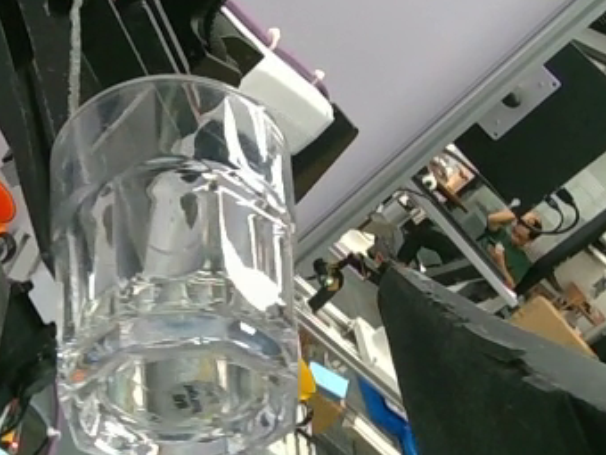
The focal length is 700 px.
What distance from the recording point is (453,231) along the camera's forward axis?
1.14 metres

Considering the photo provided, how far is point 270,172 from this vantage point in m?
0.16

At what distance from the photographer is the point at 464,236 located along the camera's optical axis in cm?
114.8

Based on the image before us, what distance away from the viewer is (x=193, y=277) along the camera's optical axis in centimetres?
12.9

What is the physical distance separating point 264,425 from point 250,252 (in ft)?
0.11

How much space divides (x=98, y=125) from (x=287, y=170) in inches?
1.85

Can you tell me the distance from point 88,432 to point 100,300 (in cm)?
2.5

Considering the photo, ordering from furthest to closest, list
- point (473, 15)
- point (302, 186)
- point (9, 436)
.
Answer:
point (473, 15)
point (9, 436)
point (302, 186)

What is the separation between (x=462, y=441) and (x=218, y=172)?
69 mm

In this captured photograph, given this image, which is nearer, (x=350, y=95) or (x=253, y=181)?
(x=253, y=181)

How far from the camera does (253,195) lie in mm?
147

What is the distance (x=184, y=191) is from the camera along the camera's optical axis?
0.458ft

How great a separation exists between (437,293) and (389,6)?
755mm

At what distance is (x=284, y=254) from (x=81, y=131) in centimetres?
5.6

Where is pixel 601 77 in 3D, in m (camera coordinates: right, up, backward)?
(0.397, 0.204, -0.987)

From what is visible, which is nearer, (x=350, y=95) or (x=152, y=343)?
(x=152, y=343)

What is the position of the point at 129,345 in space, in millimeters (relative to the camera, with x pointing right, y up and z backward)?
(-31, -21, -123)

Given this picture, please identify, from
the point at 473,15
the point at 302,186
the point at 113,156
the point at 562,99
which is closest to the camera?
the point at 113,156

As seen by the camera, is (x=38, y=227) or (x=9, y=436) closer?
(x=38, y=227)

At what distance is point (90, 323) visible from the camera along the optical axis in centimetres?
13.0

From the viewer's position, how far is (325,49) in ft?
2.75

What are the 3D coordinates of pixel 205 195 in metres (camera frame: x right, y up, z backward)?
(-0.020, 0.007, -0.140)

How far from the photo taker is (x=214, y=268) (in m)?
0.13
